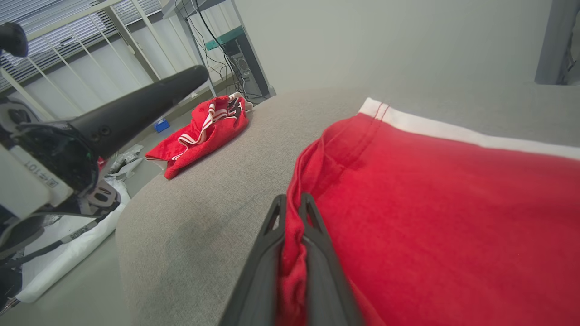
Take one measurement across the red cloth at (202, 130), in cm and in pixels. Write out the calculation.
Actual span ≈ 19.4 cm
Edges: (163, 160), (244, 99)
Apparent span = √((244 - 163)² + (160 - 99)²) = 101 px
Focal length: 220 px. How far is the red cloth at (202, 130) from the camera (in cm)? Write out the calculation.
Distance from the camera = focal length · actual span / apparent span = 220 · 19.4 / 101 = 42.3 cm
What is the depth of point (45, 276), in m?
1.060
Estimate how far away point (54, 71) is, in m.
2.148
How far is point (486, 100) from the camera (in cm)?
23.5
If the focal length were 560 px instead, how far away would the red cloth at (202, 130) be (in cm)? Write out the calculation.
Distance from the camera = focal length · actual span / apparent span = 560 · 19.4 / 101 = 107.6 cm
